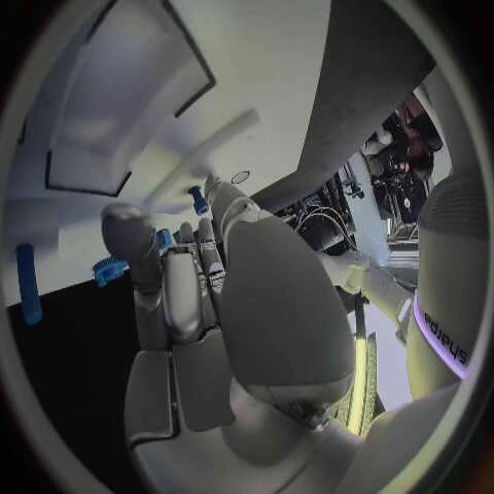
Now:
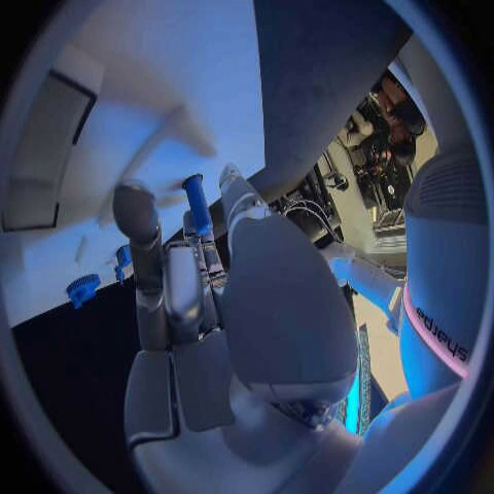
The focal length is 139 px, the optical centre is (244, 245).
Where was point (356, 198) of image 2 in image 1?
[372, 207]
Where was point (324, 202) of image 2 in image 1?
[342, 209]
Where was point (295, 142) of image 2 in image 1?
[325, 152]
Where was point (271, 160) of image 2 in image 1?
[302, 165]
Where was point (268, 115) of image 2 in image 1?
[310, 128]
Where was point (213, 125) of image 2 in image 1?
[271, 132]
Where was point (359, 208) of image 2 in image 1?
[374, 218]
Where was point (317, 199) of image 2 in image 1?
[335, 205]
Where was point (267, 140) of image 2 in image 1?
[304, 148]
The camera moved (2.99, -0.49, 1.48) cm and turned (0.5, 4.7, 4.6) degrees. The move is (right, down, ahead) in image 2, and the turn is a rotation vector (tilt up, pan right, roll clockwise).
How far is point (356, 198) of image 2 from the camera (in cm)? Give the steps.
In image 1: (372, 207)
Lens distortion: too large to triangulate
Estimated depth ≈ 198.8 cm
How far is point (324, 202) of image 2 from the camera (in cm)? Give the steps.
In image 1: (342, 209)
Lens distortion: too large to triangulate
Estimated depth ≈ 54.2 cm
